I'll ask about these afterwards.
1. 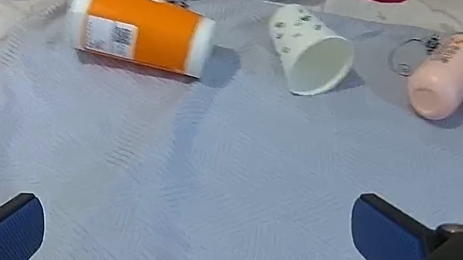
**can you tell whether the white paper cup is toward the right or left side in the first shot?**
right

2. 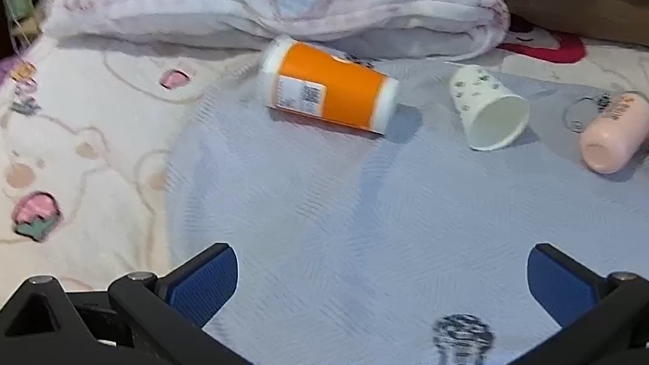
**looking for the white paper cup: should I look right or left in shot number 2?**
right

